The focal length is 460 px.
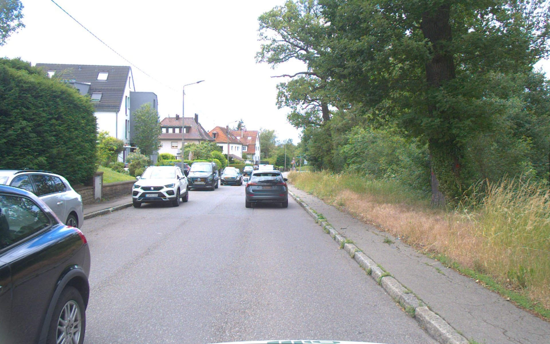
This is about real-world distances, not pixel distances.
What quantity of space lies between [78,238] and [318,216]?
37.2ft

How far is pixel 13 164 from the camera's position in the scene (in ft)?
41.3

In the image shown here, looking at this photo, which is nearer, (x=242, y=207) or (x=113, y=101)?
(x=242, y=207)

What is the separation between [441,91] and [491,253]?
8.06 metres

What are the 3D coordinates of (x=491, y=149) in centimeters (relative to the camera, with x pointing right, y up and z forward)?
(941, 83, 2046)

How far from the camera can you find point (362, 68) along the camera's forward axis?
43.5ft

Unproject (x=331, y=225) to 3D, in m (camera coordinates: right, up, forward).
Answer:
(1.41, -1.43, 12.47)

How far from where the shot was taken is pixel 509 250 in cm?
686

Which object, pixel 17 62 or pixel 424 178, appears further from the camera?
pixel 424 178

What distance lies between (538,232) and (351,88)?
32.2ft

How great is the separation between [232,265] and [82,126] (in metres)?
12.1

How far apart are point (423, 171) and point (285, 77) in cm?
2881

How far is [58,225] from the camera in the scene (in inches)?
144

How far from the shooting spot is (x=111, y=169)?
33118mm

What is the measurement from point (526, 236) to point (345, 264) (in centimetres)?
292

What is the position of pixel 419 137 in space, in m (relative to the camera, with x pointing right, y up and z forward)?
(4.34, 0.94, 14.32)

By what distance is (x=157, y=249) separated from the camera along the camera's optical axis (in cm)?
926

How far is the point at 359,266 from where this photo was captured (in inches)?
310

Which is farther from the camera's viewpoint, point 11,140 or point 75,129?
point 75,129

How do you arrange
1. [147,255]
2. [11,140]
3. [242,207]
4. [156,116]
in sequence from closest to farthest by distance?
[147,255] < [11,140] < [242,207] < [156,116]

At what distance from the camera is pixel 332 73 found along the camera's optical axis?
14221mm

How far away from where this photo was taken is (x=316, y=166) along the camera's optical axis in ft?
189

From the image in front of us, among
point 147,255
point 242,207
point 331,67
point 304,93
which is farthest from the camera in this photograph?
point 304,93
